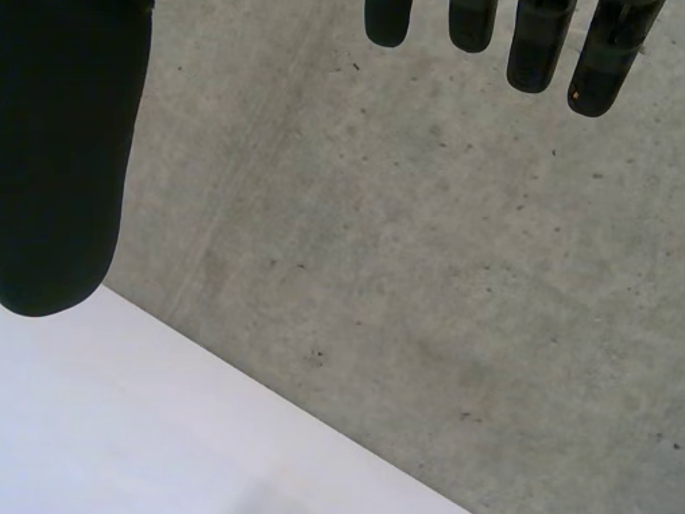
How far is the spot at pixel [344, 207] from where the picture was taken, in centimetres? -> 68.2 cm
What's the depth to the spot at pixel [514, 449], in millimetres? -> 671 mm
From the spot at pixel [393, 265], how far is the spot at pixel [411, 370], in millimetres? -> 138 mm
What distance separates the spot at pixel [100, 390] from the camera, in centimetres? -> 55.4 cm
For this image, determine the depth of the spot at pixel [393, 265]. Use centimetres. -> 67.7 cm
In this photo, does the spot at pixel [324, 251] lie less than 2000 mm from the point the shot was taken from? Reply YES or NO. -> YES
